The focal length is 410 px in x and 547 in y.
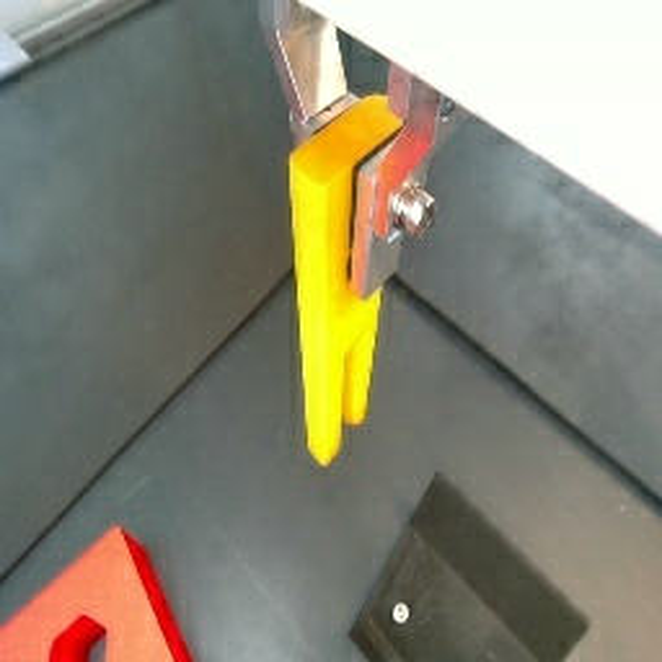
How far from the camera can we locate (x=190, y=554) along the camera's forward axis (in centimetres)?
31.1

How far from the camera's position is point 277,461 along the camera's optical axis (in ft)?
1.130

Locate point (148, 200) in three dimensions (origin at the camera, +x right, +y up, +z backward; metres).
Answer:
(-0.146, 0.084, -0.338)

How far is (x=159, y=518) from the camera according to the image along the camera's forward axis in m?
0.322

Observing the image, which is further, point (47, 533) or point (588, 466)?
point (588, 466)

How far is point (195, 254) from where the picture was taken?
0.364m

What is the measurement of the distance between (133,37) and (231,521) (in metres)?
0.303

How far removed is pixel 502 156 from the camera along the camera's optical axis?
37.2 cm

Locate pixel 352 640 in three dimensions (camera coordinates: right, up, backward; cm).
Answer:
(2.1, -16.3, -28.4)

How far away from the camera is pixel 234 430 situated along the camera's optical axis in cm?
35.5

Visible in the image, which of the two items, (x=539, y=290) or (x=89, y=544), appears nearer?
(x=89, y=544)

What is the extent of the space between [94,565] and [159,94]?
0.274 metres

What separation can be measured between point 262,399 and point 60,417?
0.521 ft

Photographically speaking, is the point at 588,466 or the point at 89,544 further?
the point at 588,466

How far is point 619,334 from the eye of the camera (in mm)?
337

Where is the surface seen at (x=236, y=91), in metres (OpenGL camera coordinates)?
(-0.081, 0.169, -0.376)

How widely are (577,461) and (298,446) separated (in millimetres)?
244

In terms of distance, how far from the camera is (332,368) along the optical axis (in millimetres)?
178

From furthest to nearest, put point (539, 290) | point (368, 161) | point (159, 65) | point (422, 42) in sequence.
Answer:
point (539, 290) → point (159, 65) → point (368, 161) → point (422, 42)

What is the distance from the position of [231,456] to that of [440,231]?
0.254 meters

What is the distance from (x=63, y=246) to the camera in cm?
30.5

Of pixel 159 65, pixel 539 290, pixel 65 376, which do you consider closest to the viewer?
pixel 65 376

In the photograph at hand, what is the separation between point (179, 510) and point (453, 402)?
0.812ft
